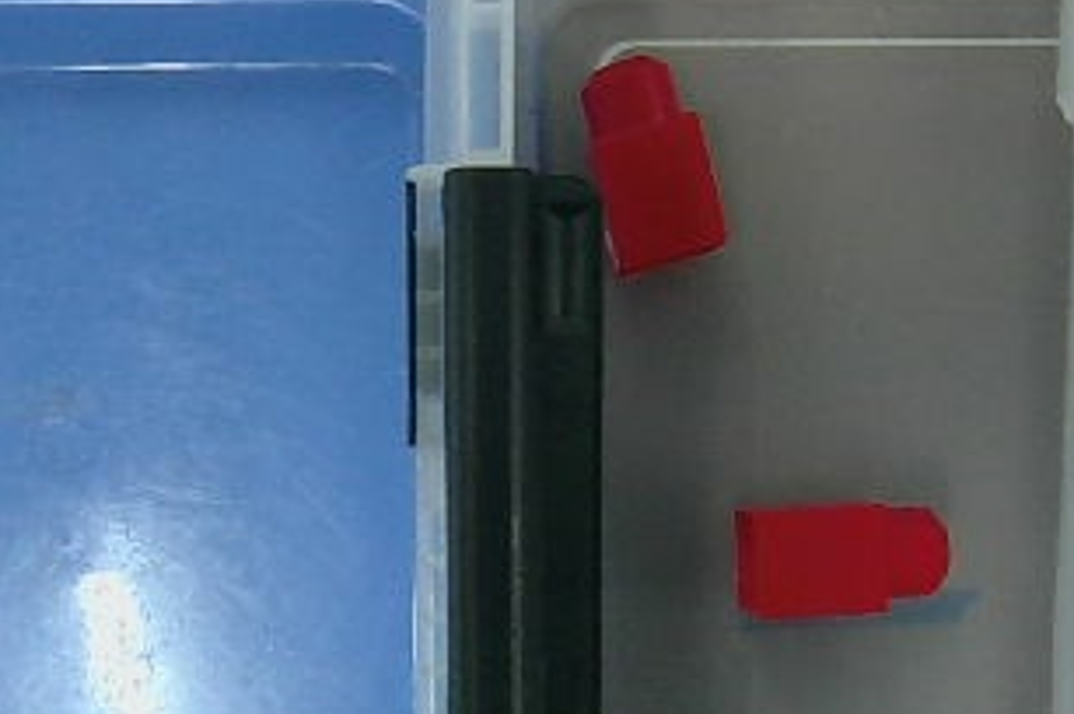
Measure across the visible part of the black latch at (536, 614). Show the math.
Actual size ~ 3.1 cm
Edges: (449, 614), (596, 614)
Apparent size = 596 - 449 = 147 px
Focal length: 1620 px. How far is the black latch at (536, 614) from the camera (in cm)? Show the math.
Distance from the camera = focal length * actual size / apparent size = 1620 * 3.1 / 147 = 34.2 cm
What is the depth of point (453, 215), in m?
0.32
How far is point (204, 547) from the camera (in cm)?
49.5
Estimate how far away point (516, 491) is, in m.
0.32
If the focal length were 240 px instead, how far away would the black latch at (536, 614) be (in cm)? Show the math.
Distance from the camera = focal length * actual size / apparent size = 240 * 3.1 / 147 = 5.1 cm
